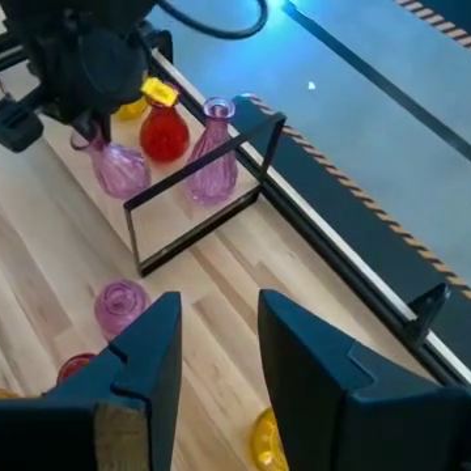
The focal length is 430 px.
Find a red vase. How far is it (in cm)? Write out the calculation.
Location: (165, 135)
Opposite edges: (141, 127), (189, 139)
Span in pixels = sqrt((189 - 141)**2 + (139 - 127)**2) = 49 px
Actual span ~ 6.5 cm
Depth = focal length * actual span / span in pixels = 430 * 6.5 / 49 = 57.0 cm
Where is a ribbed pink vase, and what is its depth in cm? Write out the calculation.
Location: (122, 302)
Opposite edges: (98, 323), (139, 285)
Span in pixels = sqrt((139 - 98)**2 + (323 - 285)**2) = 56 px
Actual span ~ 5.6 cm
Depth = focal length * actual span / span in pixels = 430 * 5.6 / 56 = 43.0 cm
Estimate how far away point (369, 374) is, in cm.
6.4
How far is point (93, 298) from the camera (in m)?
0.546
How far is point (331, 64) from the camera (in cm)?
198.3
